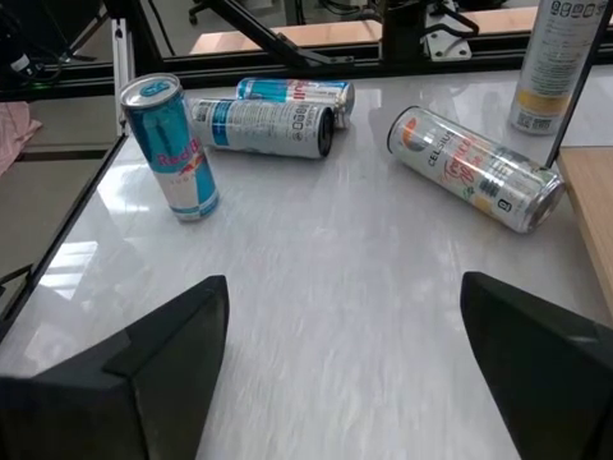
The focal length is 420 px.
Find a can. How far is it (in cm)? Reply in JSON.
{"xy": [508, 187], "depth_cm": 33.5}
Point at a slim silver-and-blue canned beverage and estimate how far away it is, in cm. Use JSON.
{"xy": [151, 97], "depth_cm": 33.2}
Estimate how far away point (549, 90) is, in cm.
39.5
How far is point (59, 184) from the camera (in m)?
1.852
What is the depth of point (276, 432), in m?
0.278
